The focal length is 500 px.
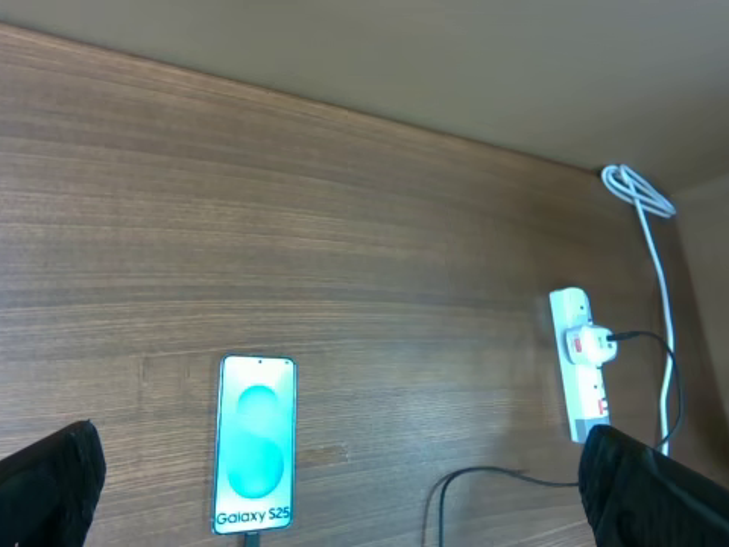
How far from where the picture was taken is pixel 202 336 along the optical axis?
0.43 meters

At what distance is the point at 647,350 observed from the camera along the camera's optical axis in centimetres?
79.6

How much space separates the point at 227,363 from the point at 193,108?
0.830 feet

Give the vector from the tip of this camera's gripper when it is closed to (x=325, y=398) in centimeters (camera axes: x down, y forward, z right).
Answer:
(8.8, 38.3, -3.4)

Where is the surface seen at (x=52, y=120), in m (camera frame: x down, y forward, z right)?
(-0.130, 0.409, -0.267)

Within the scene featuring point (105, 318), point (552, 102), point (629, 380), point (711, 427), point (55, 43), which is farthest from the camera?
point (711, 427)

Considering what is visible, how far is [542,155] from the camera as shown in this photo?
2.511 feet

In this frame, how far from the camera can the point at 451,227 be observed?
63.1 cm

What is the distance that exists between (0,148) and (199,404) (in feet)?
0.86

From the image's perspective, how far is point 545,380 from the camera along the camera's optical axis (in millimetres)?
652

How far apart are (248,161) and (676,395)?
0.76 metres

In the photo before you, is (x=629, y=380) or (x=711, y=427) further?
(x=711, y=427)

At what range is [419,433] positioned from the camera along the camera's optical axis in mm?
526

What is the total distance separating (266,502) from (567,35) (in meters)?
0.53

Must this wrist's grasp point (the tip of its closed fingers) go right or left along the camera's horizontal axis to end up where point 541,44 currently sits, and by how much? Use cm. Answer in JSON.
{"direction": "right", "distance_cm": 18.8}

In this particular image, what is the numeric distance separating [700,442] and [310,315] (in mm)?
721

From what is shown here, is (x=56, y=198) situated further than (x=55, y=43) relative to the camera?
No

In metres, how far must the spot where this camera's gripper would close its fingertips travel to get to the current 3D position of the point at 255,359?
0.36

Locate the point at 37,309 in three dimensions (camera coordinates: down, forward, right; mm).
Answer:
(28, 369, -253)

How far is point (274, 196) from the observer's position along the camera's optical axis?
19.88 inches

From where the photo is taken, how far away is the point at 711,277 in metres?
0.91

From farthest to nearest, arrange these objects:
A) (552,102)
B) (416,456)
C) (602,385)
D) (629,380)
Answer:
(629,380)
(602,385)
(552,102)
(416,456)

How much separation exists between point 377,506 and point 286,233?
0.935ft

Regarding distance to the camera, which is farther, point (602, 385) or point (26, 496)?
point (602, 385)

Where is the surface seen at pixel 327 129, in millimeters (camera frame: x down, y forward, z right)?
(-164, 563, -43)

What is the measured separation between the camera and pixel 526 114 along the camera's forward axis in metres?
0.65

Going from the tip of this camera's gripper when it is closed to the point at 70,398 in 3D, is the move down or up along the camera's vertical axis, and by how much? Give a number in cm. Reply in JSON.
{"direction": "down", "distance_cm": 6.2}
